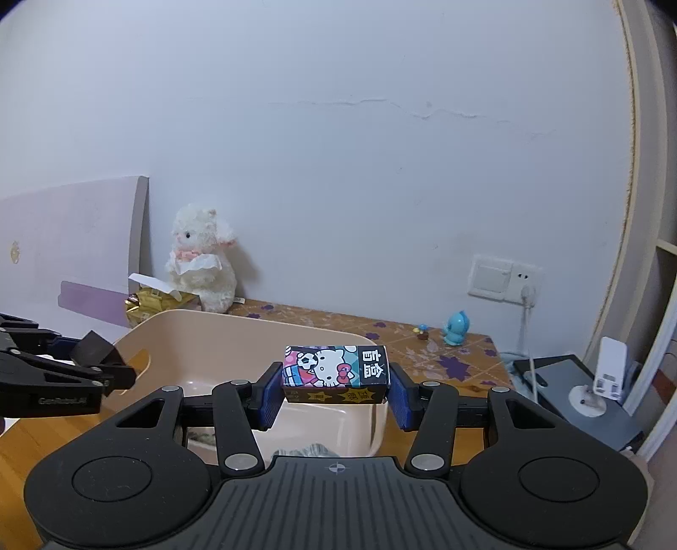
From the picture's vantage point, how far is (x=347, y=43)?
479 millimetres

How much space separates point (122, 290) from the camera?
647 mm

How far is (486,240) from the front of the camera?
0.586 meters

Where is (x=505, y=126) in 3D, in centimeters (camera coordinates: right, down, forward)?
(33.1, -33.7, 49.3)

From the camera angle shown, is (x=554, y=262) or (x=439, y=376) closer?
(x=439, y=376)

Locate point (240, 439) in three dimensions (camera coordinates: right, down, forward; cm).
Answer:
(-2.3, 3.3, 6.6)

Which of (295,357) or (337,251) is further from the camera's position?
(337,251)

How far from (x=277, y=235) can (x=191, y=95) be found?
15.64 inches

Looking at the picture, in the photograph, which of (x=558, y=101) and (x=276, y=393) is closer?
(x=276, y=393)

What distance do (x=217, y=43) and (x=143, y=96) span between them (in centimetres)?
23.5

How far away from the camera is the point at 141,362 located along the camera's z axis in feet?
1.360

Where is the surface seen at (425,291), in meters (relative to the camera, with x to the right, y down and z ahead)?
(0.184, -0.012, 0.645)

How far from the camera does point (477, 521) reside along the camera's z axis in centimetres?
4.0

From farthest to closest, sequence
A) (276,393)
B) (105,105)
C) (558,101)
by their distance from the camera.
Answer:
1. (105,105)
2. (558,101)
3. (276,393)

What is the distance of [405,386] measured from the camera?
107 millimetres

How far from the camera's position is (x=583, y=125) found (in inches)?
17.63

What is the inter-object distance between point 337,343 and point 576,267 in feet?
1.925

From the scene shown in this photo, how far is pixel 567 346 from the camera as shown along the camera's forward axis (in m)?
0.634

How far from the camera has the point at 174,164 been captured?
62.0cm

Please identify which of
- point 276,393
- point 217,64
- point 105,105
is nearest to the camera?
point 276,393

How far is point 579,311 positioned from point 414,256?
1.458ft

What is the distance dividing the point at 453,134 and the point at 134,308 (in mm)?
696

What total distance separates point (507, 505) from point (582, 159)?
73.8 centimetres
